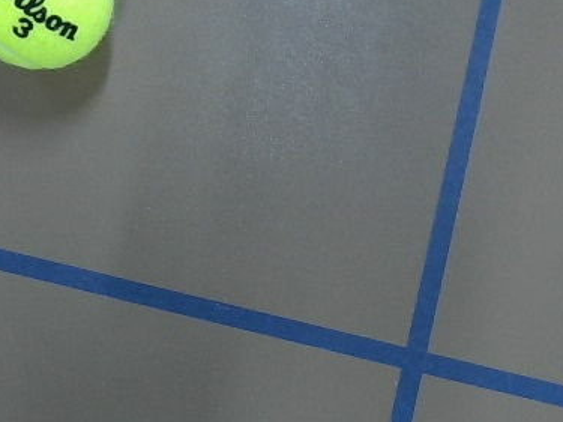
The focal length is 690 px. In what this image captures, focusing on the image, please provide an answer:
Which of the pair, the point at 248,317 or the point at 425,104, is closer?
the point at 248,317

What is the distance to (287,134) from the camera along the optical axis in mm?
343

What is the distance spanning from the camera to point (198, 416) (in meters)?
0.32

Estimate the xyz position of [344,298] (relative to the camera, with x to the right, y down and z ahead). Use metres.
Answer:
(0.030, 0.042, 0.330)

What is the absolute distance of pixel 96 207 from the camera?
12.95 inches

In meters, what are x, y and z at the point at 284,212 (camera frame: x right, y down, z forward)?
(0.001, 0.001, 0.336)

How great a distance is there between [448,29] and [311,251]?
0.13 metres

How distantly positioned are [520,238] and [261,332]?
5.22 inches

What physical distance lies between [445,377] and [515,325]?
0.139ft

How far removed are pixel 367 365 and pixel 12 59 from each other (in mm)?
213

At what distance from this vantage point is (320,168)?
0.34 m

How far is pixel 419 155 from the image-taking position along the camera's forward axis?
346 mm

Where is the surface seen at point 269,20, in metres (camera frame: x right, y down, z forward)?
(-0.006, -0.094, 0.353)

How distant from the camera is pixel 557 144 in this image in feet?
1.16

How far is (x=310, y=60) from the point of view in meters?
0.35

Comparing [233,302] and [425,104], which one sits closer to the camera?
[233,302]

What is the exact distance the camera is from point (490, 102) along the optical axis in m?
0.35

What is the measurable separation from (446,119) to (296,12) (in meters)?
0.09

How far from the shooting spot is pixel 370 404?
322 millimetres

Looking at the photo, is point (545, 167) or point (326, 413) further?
point (545, 167)

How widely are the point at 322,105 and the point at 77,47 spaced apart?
0.390ft
